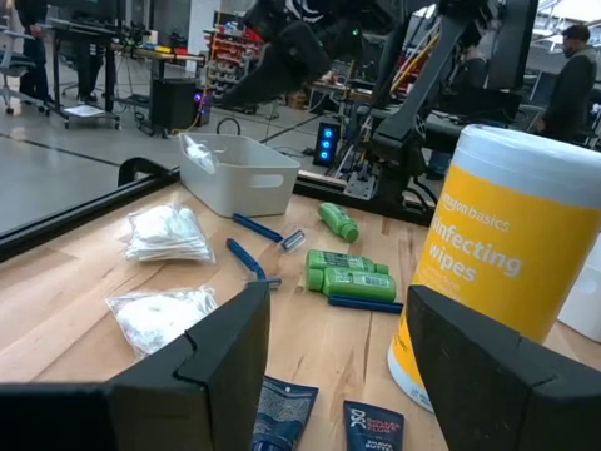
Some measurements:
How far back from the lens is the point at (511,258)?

8.9 in

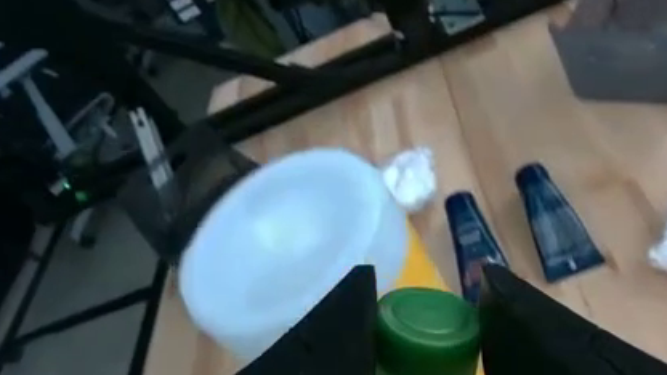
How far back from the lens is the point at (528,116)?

20.3 in

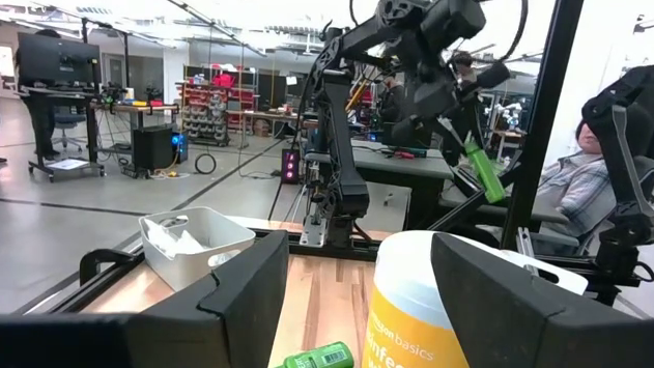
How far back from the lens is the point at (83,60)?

138.3 in

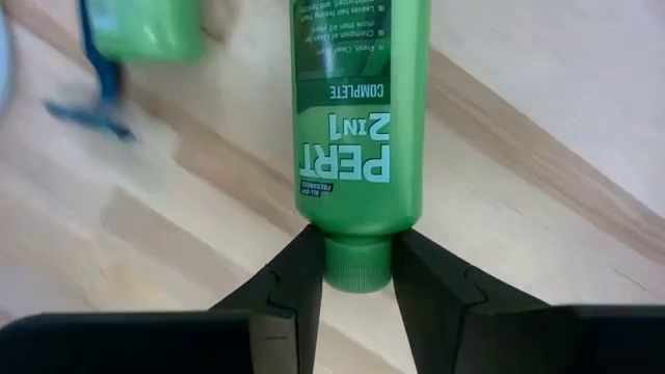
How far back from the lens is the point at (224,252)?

6.6 in

